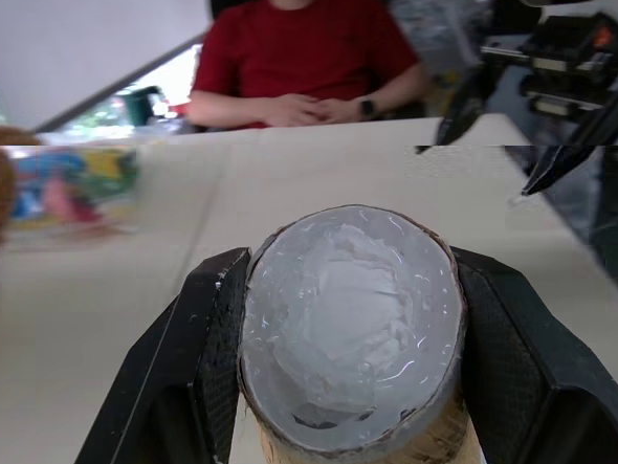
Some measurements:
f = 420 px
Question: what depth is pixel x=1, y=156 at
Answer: 345 millimetres from the camera.

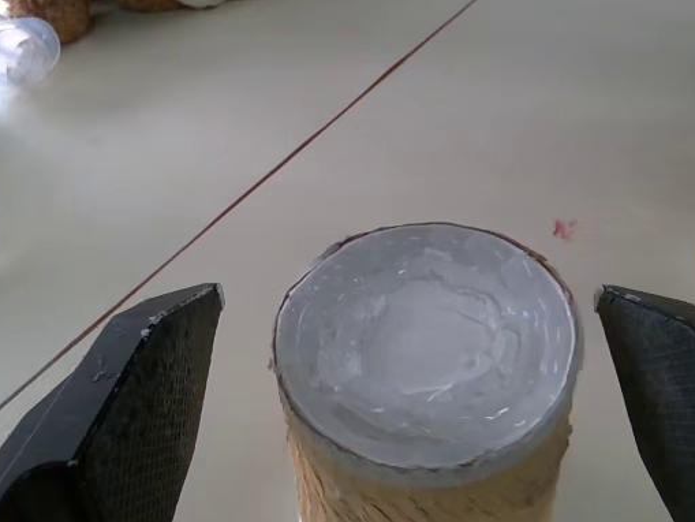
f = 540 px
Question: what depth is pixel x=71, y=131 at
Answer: 308 millimetres from the camera.

